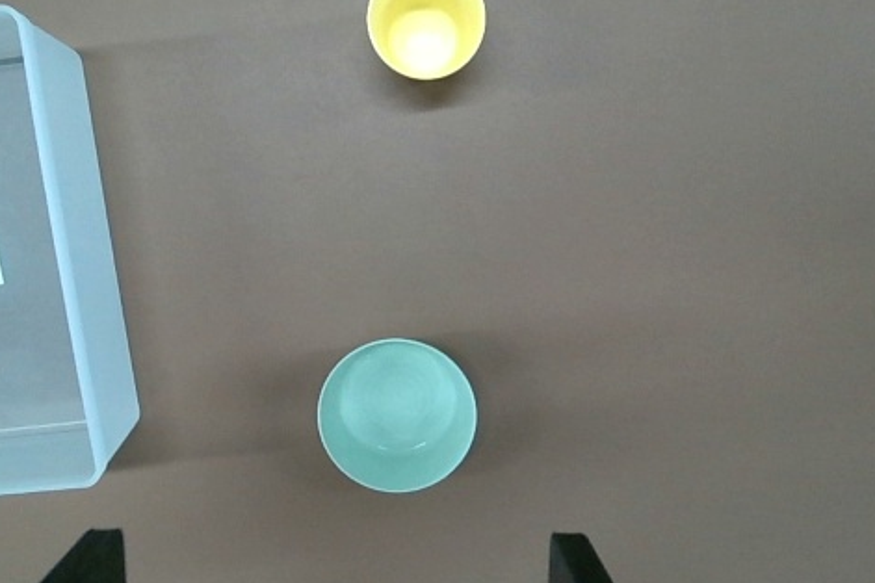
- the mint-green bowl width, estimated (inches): 4.8
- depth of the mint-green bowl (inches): 23.1
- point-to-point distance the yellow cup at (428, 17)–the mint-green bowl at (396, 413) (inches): 12.2
